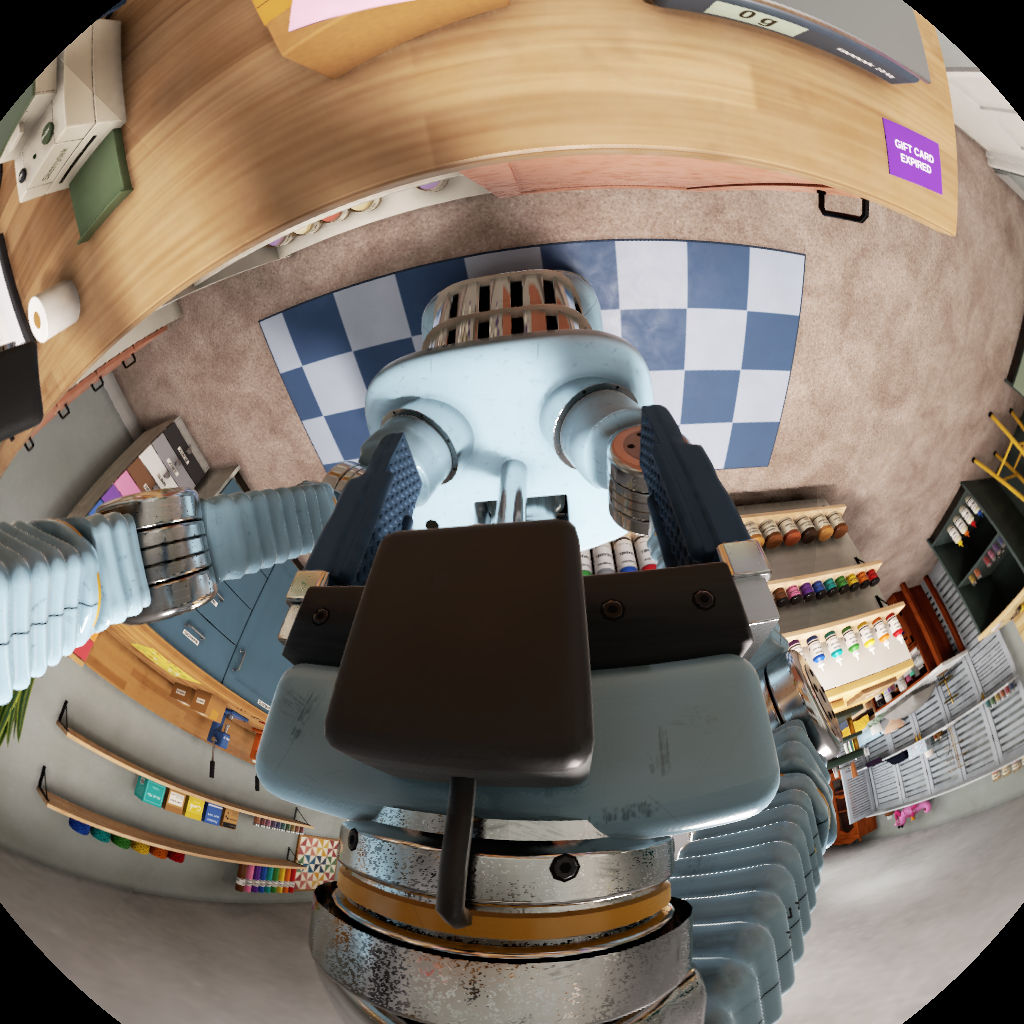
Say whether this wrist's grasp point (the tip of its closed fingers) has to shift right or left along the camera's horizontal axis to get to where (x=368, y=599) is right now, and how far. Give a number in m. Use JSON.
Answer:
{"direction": "left", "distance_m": 0.025}

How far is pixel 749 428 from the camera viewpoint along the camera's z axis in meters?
1.158

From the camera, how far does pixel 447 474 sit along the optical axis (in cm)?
63.8

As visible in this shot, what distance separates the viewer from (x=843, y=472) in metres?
1.242

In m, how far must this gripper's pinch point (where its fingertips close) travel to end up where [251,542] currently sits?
0.280

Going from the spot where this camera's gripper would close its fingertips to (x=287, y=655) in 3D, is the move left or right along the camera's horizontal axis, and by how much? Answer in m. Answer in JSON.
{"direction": "left", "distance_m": 0.053}

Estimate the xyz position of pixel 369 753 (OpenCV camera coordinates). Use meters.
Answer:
(-0.016, 0.027, 0.036)

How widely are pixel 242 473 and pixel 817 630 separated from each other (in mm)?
2202

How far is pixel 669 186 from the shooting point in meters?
0.602

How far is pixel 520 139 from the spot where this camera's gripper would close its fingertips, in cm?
21.2

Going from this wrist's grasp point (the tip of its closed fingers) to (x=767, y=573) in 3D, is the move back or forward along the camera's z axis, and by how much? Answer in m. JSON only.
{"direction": "back", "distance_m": 0.080}

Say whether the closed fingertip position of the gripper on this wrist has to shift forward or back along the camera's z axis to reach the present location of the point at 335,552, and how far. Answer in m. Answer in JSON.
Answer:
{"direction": "back", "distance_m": 0.052}

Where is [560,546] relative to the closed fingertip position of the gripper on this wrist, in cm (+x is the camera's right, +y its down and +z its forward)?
(0.2, 3.2, -10.4)

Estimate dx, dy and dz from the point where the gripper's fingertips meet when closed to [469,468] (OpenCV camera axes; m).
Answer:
(-0.083, -0.053, 0.549)

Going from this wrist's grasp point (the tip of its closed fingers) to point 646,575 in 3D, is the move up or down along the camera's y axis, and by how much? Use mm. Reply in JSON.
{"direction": "down", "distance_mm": 39}

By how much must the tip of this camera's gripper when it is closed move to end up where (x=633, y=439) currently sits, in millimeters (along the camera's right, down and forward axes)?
(149, -65, 314)

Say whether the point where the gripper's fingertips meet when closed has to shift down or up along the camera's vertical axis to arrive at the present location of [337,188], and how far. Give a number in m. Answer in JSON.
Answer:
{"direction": "up", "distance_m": 0.200}

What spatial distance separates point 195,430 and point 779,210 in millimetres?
2227

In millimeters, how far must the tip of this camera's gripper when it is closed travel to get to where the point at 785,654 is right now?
249

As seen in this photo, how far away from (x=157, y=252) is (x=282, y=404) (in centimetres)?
111.6
